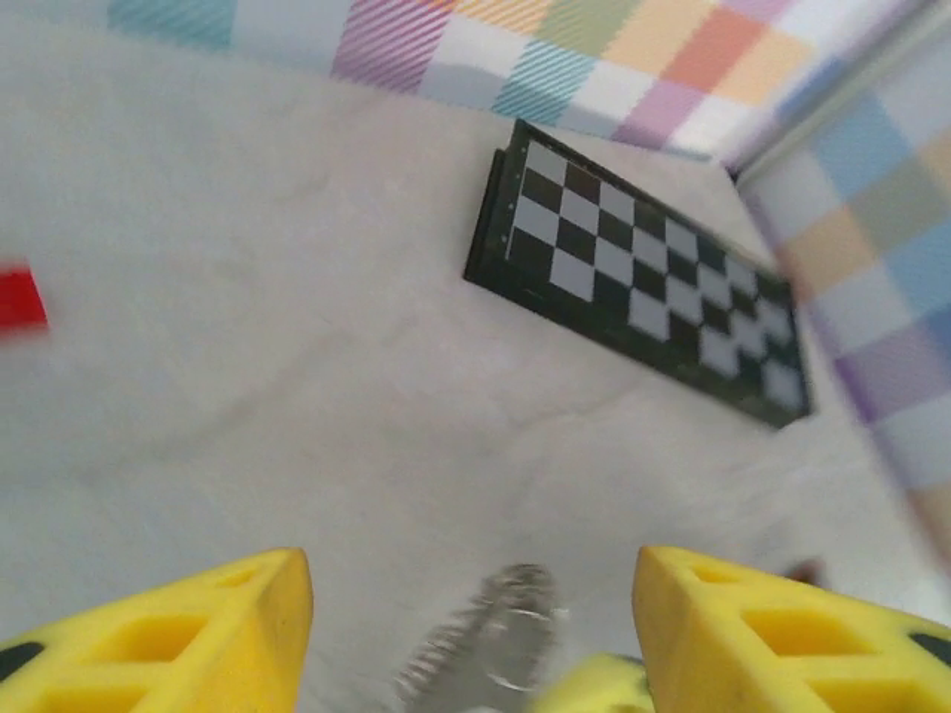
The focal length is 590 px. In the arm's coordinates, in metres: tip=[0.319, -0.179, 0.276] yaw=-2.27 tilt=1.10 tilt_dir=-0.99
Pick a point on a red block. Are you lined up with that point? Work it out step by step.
Red block: pixel (24, 312)
Spot straight below the gripper: (220, 680)
Error right in the picture ≈ -0.135 m
Error up in the picture ≈ 0.166 m
Picture right, in the arm's axes = (cos(yaw), sin(yaw)) = (cos(-2.27), sin(-2.27)) = (-0.644, -0.765)
Picture up, in the arm's axes = (-sin(yaw), cos(yaw)) = (0.765, -0.644)
Move = error right × picture right + error up × picture up = -0.135 × (-0.644, -0.765) + 0.166 × (0.765, -0.644) = (0.214, -0.004) m
Target = tip + move = (0.319, -0.179) + (0.214, -0.004) = (0.533, -0.183) m
Distance to move = √(0.214² + (-0.004)²) = 0.214 m
Lined up (within 0.02 m)? 0.214 ≥ 0.02, so no
